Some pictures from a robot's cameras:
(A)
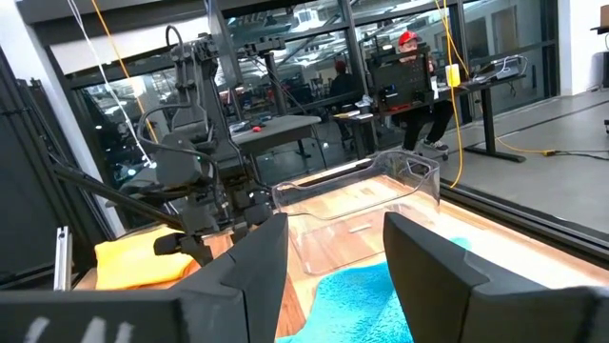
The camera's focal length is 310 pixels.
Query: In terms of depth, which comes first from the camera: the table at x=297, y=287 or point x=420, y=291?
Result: Point x=420, y=291
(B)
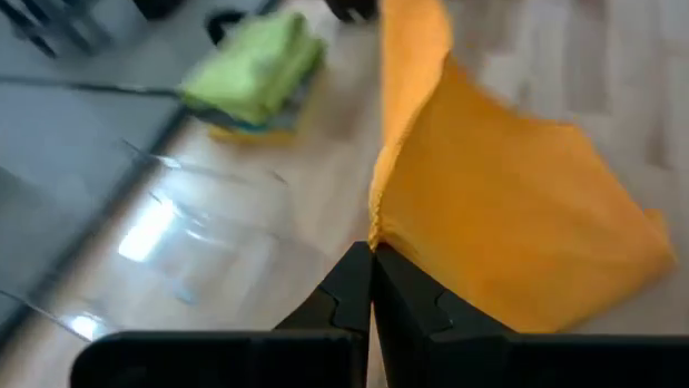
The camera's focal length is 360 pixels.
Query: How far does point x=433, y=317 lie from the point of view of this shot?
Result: 0.06 m
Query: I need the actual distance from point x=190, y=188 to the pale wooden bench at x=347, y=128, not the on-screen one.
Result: 0.22 m
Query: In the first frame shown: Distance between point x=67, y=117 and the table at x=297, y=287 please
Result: 3.79 m
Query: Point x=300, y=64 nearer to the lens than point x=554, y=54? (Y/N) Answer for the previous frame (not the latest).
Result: Y
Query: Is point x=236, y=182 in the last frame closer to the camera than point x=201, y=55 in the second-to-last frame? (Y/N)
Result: Y
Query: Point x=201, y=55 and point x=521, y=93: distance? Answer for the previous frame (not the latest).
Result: 5.47 m
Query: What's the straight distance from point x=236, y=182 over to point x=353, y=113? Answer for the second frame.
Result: 0.18 m
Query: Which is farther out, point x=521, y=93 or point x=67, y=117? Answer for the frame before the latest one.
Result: Point x=521, y=93
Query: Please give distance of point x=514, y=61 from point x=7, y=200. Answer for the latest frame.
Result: 2.71 m
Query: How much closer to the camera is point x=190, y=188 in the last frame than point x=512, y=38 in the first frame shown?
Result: 4.04 m
